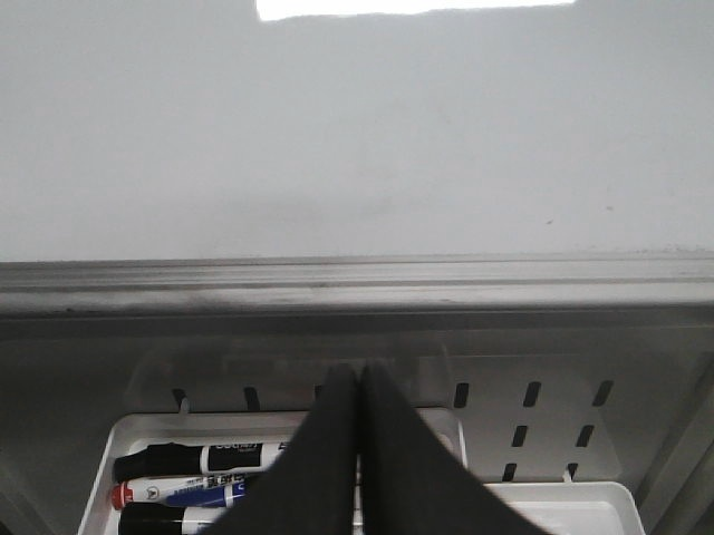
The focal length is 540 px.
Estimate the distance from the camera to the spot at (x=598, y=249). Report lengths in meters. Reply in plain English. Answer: The range from the camera to the spot at (x=598, y=249) is 0.199 m.
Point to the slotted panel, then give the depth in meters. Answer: (x=536, y=412), 0.324 m
